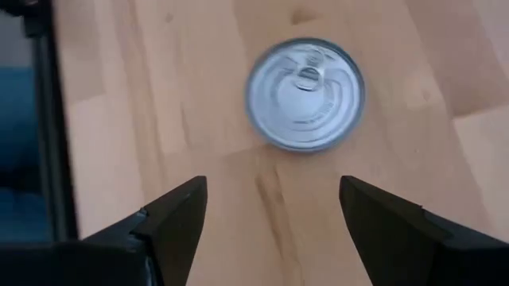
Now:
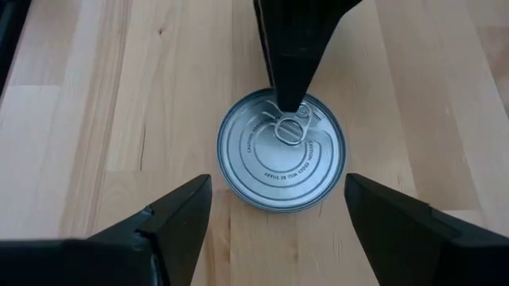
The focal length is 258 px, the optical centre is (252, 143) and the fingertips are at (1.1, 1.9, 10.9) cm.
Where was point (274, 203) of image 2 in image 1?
[309, 145]
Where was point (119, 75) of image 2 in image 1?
[148, 71]
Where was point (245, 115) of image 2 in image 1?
[265, 75]
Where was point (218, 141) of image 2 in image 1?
[246, 106]
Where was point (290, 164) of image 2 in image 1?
[316, 108]
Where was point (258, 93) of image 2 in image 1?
[271, 51]
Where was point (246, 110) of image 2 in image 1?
[265, 70]
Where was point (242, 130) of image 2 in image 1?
[265, 89]
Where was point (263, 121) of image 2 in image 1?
[283, 76]
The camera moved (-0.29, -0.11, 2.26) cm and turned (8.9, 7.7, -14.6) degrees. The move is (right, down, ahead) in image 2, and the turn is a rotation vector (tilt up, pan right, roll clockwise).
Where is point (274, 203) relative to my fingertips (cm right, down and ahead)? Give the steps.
Match in image 1: (309, 145)
Lens distortion: small
With the camera's turn undone = (309, 145) rotated by (-8.9, -7.7, 14.6) degrees = (267, 195)
Shift in y = 195 - 203 = -8 px, too small to triangulate
Depth ~ 16.2 cm
Right of the camera = (x - centre x) * depth / focal length = (274 - 252) * 16.2 / 258 = 1.4 cm
Down from the camera = (y - centre y) * depth / focal length = (203 - 143) * 16.2 / 258 = 3.8 cm
Offset = (right, down, depth) - fingertips = (1.4, 3.8, 16.2) - (1.1, 1.9, 10.9) = (0.3, 1.9, 5.3) cm
Would the fingertips close on that exact spot? no
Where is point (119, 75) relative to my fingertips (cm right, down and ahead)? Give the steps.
Match in image 1: (148, 71)
Lens distortion: small
With the camera's turn undone = (148, 71) rotated by (-8.9, -7.7, 14.6) degrees = (128, 81)
Shift in x = 128 - 119 = 9 px, too small to triangulate
Depth ~ 21.8 cm
Right of the camera = (x - centre x) * depth / focal length = (119 - 252) * 21.8 / 258 = -11.2 cm
Down from the camera = (y - centre y) * depth / focal length = (75 - 143) * 21.8 / 258 = -5.7 cm
Offset = (right, down, depth) - fingertips = (-11.2, -5.7, 21.8) - (1.1, 1.9, 10.9) = (-12.3, -7.6, 10.9) cm
Would the fingertips close on that exact spot? no
